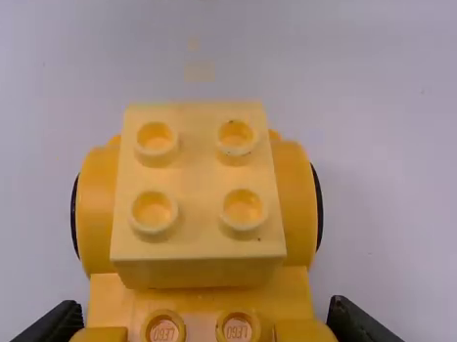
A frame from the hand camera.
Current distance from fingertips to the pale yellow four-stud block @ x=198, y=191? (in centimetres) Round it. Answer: 4
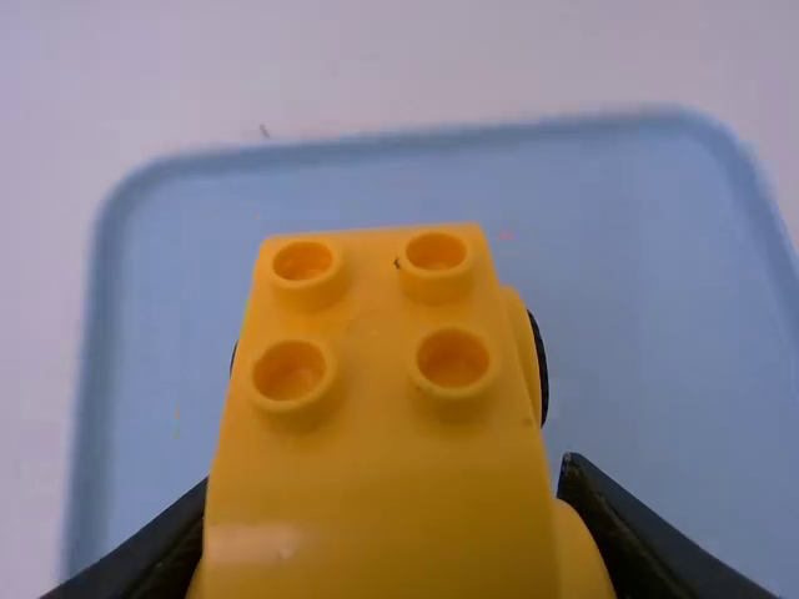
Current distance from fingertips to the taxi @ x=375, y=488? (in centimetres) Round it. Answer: 5
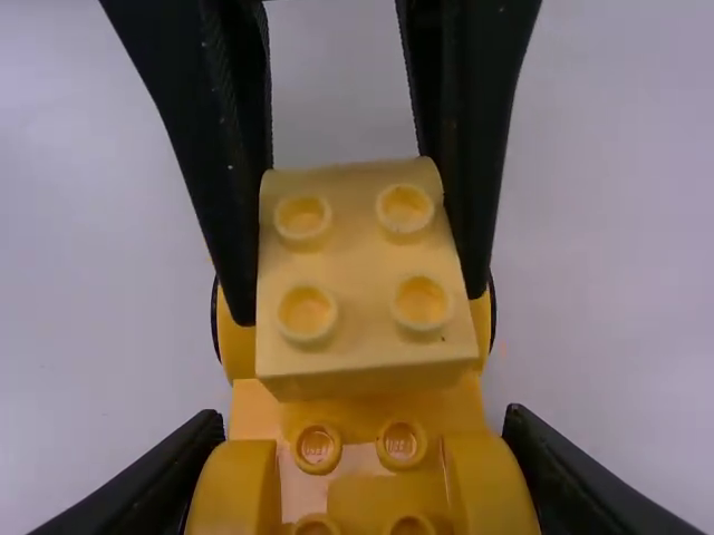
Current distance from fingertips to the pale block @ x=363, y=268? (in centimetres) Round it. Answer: 4
